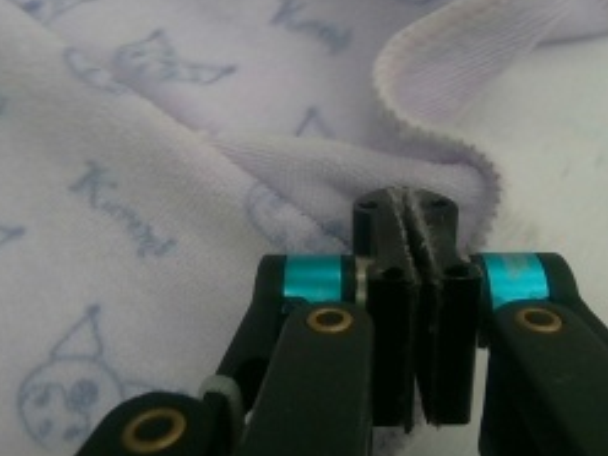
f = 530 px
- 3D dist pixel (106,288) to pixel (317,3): 10.6 centimeters
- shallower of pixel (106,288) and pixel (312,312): Pixel (312,312)
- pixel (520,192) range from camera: 12.2 centimeters
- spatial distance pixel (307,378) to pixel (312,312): 1.3 centimeters
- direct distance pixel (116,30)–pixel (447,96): 10.7 centimeters
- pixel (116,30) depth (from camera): 17.1 centimeters
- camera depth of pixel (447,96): 13.0 centimeters
